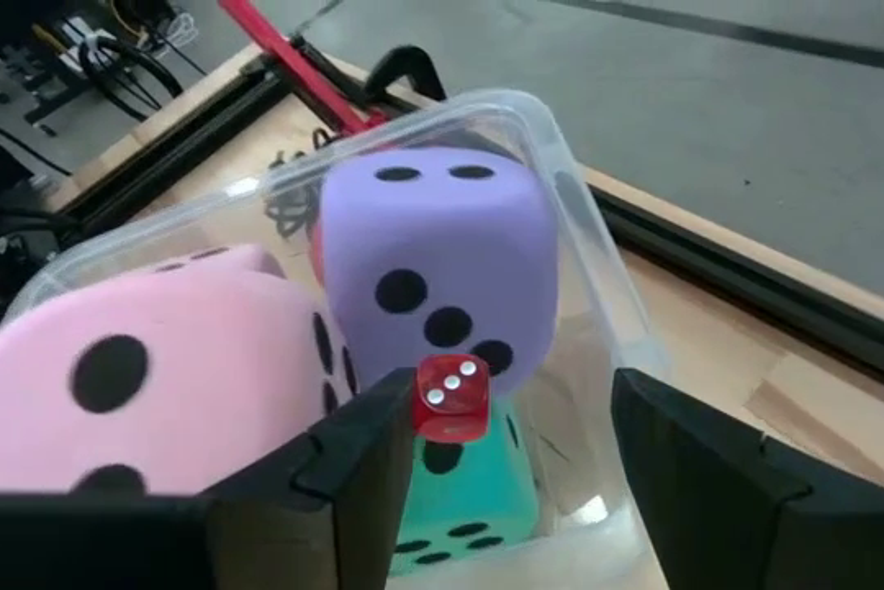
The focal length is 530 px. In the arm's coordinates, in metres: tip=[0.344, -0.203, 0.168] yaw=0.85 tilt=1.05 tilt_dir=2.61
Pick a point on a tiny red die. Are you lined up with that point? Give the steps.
Tiny red die: at (452, 399)
Spot straight below the gripper: (609, 566)
Error right in the picture: about -0.013 m
Error up in the picture: about -0.002 m
Picture right, in the arm's axes = (cos(yaw), sin(yaw)) = (cos(0.85), sin(0.85)) = (0.660, 0.751)
Picture up, in the arm's axes = (-sin(yaw), cos(yaw)) = (-0.751, 0.660)
Move = error right * picture right + error up * picture up = -0.013 * (0.660, 0.751) + (-0.002) * (-0.751, 0.660) = (-0.007, -0.011) m
New position = tip + move = (0.344, -0.203) + (-0.007, -0.011) = (0.337, -0.214) m
Distance to move = sqrt((-0.007)^2 + (-0.011)^2) = 0.013 m
Lined up (within 0.02 m)? 0.013 < 0.02, so yes
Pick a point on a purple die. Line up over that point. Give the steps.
Purple die: at (434, 246)
Spot straight below the gripper: (609, 566)
Error right in the picture: about -0.027 m
Error up in the picture: about 0.063 m
Picture right, in the arm's axes = (cos(yaw), sin(yaw)) = (cos(0.85), sin(0.85)) = (0.660, 0.751)
Picture up, in the arm's axes = (-sin(yaw), cos(yaw)) = (-0.751, 0.660)
Move = error right * picture right + error up * picture up = -0.027 * (0.660, 0.751) + 0.063 * (-0.751, 0.660) = (-0.065, 0.021) m
New position = tip + move = (0.344, -0.203) + (-0.065, 0.021) = (0.279, -0.182) m
Distance to move = sqrt((-0.065)^2 + 0.021^2) = 0.068 m
Lined up already (within 0.02 m)? 0.068 >= 0.02, so no
